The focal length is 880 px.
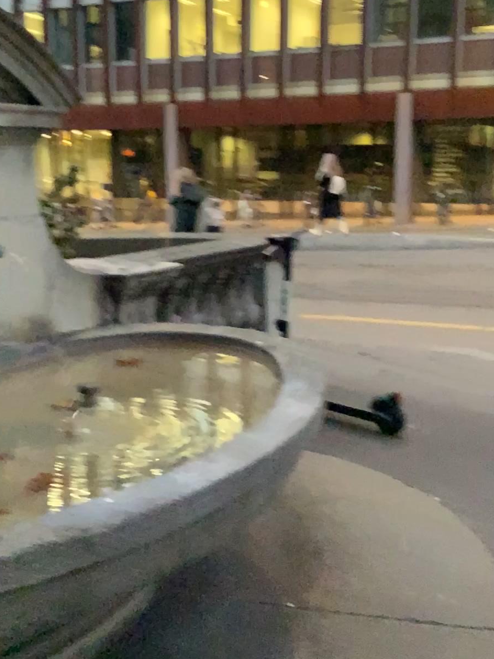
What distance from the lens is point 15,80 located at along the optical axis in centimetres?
348

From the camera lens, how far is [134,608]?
3033 mm

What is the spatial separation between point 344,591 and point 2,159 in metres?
2.16

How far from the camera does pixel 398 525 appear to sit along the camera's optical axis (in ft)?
12.6

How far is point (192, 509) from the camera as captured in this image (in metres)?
2.31

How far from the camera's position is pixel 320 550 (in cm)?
360

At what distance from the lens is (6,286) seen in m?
3.67

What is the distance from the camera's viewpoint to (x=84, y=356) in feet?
13.6

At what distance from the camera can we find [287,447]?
8.59ft

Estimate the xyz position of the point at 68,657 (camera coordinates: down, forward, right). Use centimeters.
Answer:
(97, 263, -53)

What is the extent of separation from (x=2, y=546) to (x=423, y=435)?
3.48 meters

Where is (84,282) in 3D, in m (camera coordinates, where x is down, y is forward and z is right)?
(-0.23, 4.17, -0.77)

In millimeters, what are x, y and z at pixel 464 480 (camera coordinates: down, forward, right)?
(731, 4371, 1054)

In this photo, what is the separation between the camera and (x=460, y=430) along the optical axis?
16.7 ft
